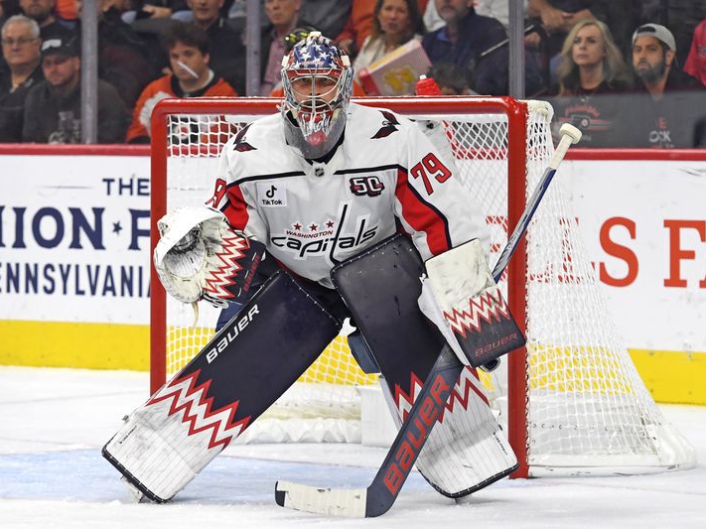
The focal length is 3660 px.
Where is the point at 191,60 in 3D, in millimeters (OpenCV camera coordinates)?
(-735, -928, 16597)

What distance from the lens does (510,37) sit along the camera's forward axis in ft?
45.8

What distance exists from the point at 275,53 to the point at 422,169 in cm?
710

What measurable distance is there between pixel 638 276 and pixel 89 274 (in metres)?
3.16

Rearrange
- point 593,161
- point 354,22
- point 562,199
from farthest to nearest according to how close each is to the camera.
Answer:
point 354,22
point 593,161
point 562,199

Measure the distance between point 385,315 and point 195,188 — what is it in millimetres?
3301

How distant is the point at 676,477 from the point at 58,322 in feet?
19.7

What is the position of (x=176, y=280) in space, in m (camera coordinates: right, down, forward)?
(-0.42, 0.04, 8.60)

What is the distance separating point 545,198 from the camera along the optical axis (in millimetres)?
10716

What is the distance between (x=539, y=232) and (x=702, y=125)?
315 cm

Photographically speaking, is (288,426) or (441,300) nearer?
(441,300)

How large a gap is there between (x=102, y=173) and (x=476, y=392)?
639cm

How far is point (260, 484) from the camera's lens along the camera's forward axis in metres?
9.83

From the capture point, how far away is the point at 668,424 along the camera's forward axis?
34.9 ft

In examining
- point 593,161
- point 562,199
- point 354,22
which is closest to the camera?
point 562,199

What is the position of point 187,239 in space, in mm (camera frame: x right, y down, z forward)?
(-391, -58, 8611)

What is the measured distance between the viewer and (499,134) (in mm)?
11764

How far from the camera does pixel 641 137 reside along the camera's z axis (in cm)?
1394

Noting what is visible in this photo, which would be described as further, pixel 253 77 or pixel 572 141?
pixel 253 77

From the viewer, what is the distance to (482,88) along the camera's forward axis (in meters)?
14.8

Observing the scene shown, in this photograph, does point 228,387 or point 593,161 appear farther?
point 593,161

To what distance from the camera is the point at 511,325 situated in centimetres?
893

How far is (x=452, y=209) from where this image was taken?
8968 mm
